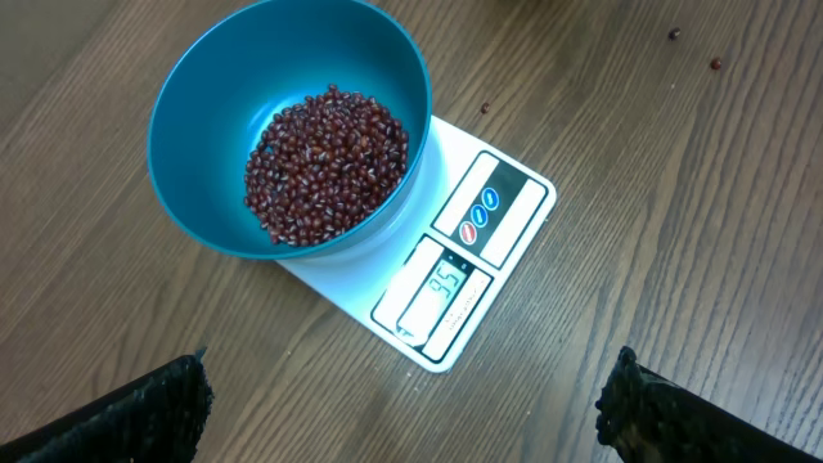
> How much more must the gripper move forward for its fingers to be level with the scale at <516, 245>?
0.177 metres.
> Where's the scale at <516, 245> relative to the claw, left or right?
Right.
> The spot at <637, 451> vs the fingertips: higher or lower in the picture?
Lower.
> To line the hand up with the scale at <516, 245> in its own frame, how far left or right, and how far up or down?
Right by 0.069 metres, down by 0.058 metres.
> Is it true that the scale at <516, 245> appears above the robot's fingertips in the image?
Yes.
